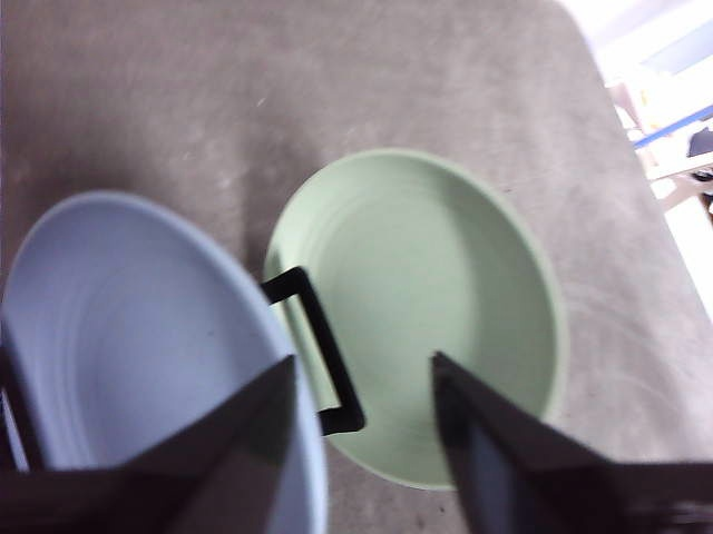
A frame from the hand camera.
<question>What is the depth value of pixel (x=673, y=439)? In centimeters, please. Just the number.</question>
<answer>63.4</answer>
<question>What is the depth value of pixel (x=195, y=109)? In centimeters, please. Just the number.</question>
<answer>40.1</answer>
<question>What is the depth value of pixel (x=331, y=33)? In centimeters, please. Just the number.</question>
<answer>51.8</answer>
